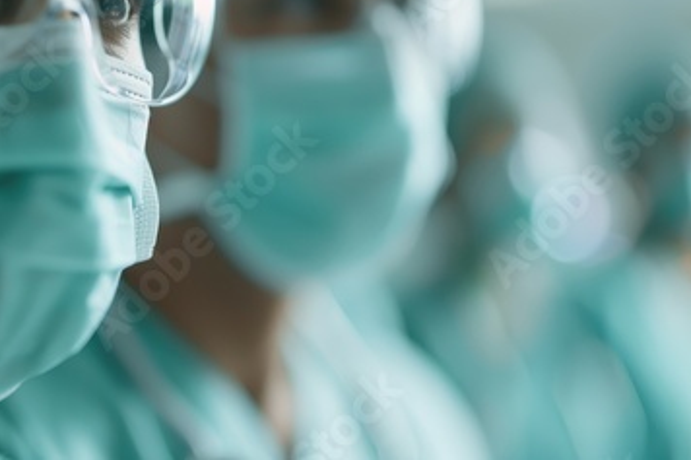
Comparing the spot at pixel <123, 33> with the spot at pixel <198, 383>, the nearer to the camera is the spot at pixel <123, 33>.
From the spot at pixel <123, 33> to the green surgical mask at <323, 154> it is 33 centimetres.
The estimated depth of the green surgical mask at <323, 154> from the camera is 116 centimetres.
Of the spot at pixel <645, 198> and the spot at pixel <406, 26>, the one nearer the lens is the spot at pixel <406, 26>.
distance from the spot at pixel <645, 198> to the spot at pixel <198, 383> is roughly 49 centimetres
